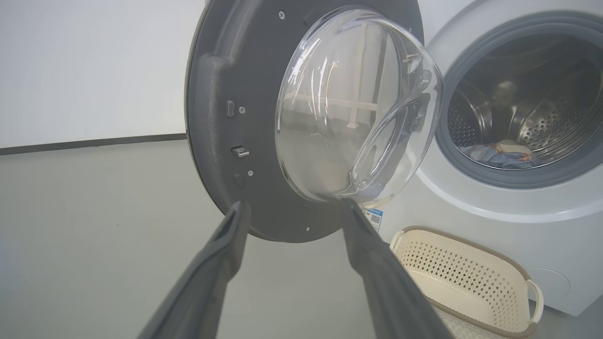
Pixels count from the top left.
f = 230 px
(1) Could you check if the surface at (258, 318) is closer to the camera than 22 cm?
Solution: No
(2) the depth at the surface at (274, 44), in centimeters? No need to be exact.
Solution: About 24 cm
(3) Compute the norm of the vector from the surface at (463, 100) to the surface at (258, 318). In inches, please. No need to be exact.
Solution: About 32 in
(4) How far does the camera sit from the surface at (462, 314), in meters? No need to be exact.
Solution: About 0.41 m
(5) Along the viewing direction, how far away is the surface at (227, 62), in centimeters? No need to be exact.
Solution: About 22 cm
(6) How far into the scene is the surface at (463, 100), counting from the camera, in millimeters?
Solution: About 674 mm
